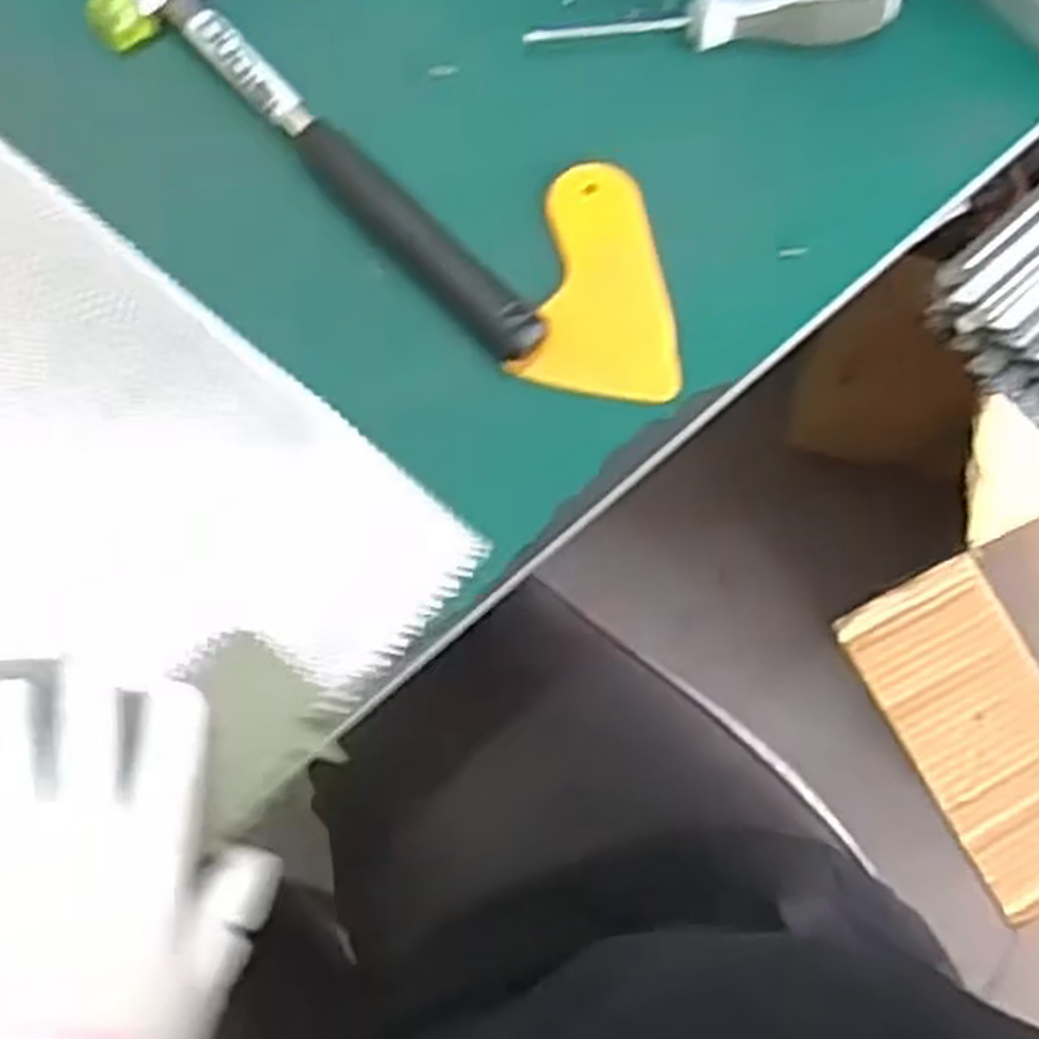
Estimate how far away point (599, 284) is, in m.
0.480
